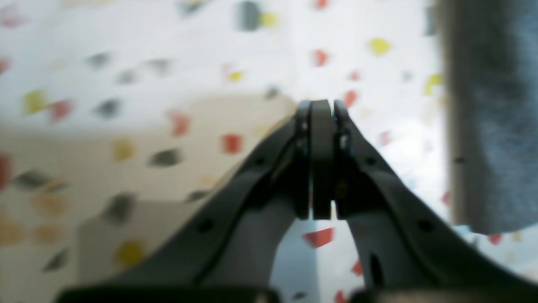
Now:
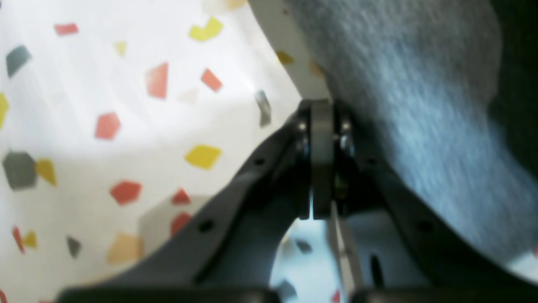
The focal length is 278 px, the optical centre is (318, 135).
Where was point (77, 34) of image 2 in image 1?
out of view
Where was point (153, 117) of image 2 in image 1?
[356, 12]
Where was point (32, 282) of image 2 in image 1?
[236, 116]
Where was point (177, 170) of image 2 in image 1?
[362, 59]
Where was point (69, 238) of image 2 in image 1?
[273, 89]
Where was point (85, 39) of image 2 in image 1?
out of view
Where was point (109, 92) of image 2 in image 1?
out of view
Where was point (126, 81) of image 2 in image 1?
out of view
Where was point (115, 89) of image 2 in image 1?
out of view
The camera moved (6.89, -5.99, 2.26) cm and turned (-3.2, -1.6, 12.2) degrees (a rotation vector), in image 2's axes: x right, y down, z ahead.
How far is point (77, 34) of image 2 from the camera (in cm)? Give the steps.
Same point in image 1: out of view, so can't triangulate
Estimated depth ≈ 9.6 cm
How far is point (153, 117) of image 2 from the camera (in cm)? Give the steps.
Same point in image 1: (356, 12)
Lens distortion: small
Without the rotation = (356, 12) rotated by (3.2, 1.6, -12.2) degrees = (336, -14)
Disparity in x = 336 − 153 = 183 px
Pixels from centre = 336 − 318 = 18 px
Depth = (focal length × move right − pixels from centre × move ahead) ÷ disparity = (278 × 6.89 − 18 × 2.26) ÷ 183 = (1915.42 − 40.68) ÷ 183 = 1874.74 ÷ 183 = 10.2 cm
